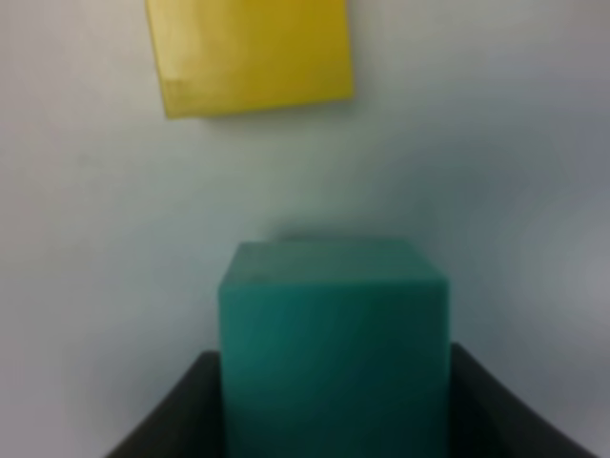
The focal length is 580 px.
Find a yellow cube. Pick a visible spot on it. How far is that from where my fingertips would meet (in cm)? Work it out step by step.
Where the fingertips would meet: pixel (319, 374), depth: about 12.0 cm
Yellow cube: pixel (250, 52), depth: about 11.9 cm
Forward = object depth - fingertip depth = 11.9 - 12.0 = -0.1 cm
Right of the fingertips: about -1.4 cm
Down from the fingertips: about -6.6 cm
Distance = sqrt(forward^2 + right^2 + down^2) = sqrt((-0.1)^2 + (-1.4)^2 + (-6.6)^2) = 6.7 cm
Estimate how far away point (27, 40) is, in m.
0.134
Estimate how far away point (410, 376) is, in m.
0.114
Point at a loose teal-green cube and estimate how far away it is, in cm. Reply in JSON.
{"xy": [334, 344], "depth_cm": 11.2}
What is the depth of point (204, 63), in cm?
11.8
